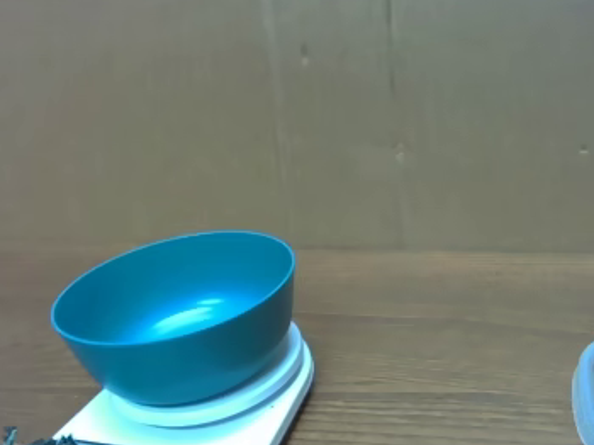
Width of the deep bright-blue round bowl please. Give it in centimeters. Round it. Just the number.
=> 14
